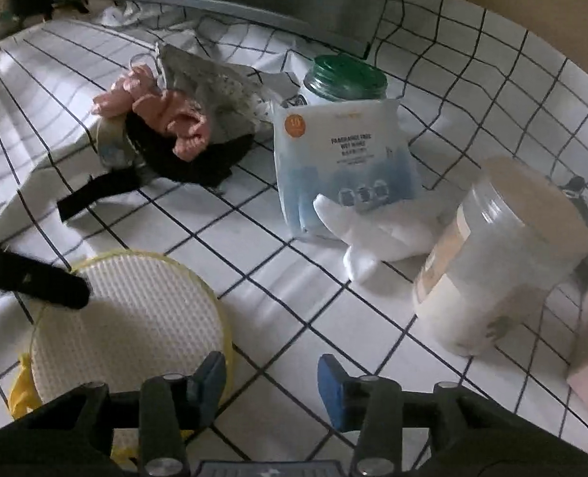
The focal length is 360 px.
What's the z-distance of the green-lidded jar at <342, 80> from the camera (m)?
Depth: 0.269m.
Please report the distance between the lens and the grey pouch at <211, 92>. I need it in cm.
The grey pouch at <211, 92> sits about 27.8cm away.
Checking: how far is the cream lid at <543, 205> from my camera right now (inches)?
Approximately 6.1in.
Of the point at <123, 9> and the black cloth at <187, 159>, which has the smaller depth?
That's the black cloth at <187, 159>.
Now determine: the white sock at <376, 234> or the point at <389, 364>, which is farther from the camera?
The white sock at <376, 234> is deeper.
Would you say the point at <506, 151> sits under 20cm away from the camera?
No
